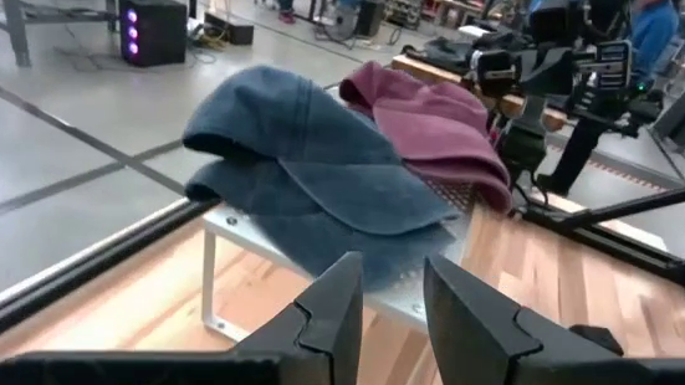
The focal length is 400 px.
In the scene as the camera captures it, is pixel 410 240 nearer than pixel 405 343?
Yes

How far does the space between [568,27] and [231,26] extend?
12.988ft

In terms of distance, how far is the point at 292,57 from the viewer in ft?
13.77

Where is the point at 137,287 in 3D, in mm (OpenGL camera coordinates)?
(-231, -107, -455)

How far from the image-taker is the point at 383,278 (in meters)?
0.32

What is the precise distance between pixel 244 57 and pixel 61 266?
3770 mm

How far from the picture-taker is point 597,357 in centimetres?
5.6

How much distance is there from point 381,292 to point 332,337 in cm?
26.3

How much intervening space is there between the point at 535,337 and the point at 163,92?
317.2 cm

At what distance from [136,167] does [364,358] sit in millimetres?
1969

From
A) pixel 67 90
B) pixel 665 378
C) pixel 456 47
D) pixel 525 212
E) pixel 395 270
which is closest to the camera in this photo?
pixel 665 378

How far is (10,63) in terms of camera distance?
106.68 inches

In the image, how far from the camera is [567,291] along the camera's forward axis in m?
0.61

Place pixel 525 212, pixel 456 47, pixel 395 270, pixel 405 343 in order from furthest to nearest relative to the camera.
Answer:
pixel 456 47, pixel 525 212, pixel 405 343, pixel 395 270

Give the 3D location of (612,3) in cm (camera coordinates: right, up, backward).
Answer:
(35.2, 24.8, -51.8)

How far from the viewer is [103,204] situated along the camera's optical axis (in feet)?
5.81

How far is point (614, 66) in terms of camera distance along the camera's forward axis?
480 mm

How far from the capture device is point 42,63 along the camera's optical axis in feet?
9.23

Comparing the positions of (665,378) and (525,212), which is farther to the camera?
(525,212)

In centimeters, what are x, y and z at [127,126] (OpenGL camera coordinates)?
(-124.1, 38.2, -236.7)

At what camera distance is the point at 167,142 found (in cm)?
231.7

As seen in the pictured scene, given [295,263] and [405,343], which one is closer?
[295,263]

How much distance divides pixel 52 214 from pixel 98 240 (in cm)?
25.5
